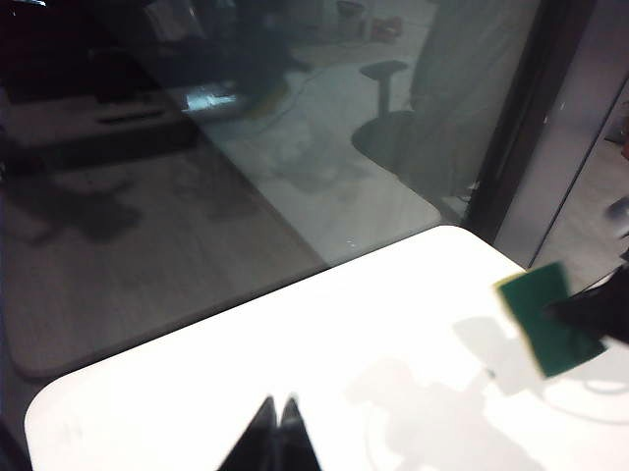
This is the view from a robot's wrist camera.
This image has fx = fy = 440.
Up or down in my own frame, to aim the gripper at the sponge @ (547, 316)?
Down

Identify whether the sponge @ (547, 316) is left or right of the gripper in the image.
Right

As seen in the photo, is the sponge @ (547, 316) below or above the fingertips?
Above

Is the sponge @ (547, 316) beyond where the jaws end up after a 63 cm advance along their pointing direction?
No

